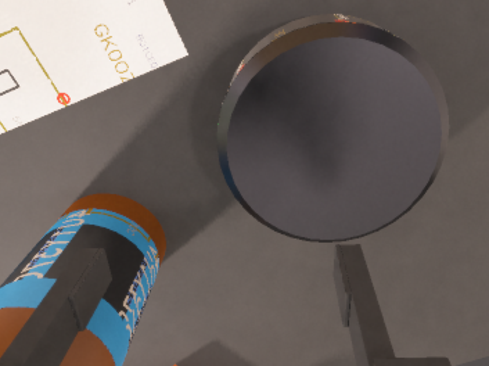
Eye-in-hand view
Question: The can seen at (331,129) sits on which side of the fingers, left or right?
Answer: right

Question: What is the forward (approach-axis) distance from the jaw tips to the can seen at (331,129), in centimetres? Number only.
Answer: 3.3

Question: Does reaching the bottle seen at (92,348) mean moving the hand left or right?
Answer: left

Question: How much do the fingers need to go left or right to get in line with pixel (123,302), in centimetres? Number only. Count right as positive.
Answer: -3.9

